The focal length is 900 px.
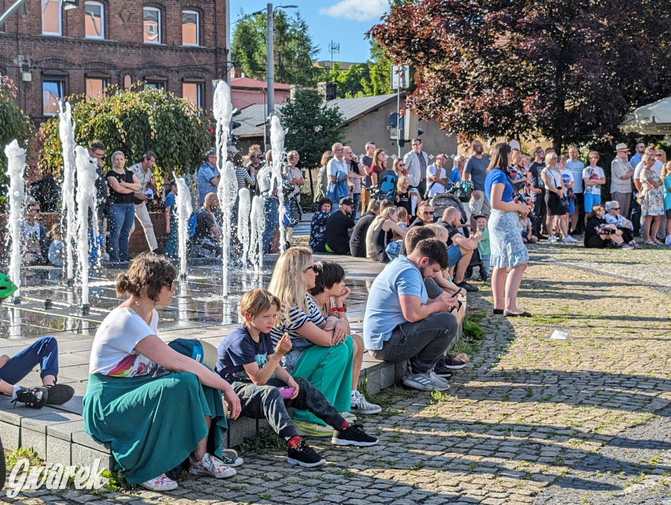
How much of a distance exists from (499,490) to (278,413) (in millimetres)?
1375

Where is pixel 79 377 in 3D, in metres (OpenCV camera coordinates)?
(-1.82, 0.89, 6.39)

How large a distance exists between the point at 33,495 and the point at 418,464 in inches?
84.5

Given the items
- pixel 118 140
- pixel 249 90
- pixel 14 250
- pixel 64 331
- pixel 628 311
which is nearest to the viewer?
pixel 64 331

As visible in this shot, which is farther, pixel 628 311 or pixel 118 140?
pixel 118 140

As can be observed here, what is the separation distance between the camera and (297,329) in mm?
6074

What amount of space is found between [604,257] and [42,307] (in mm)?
10575

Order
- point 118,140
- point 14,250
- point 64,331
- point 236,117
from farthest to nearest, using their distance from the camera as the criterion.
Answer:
1. point 236,117
2. point 118,140
3. point 14,250
4. point 64,331

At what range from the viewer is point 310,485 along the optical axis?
4.92m

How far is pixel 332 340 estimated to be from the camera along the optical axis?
611 cm

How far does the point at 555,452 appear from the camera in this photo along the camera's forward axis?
5.48 m

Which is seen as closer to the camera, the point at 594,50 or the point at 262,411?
the point at 262,411

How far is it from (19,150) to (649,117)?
15.2m

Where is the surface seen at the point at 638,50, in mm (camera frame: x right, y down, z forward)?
(8328, -5564, 24719)

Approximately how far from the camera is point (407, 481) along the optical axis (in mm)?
4988

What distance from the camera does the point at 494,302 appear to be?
10.7 metres

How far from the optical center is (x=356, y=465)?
17.4 ft

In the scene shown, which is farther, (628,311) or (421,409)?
(628,311)

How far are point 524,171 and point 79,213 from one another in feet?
27.6

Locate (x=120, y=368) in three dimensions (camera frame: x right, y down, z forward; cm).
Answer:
(-119, 64, 499)

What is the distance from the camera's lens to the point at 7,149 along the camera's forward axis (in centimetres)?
1401

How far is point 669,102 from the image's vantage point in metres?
22.1

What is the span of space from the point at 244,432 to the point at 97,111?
18984 millimetres
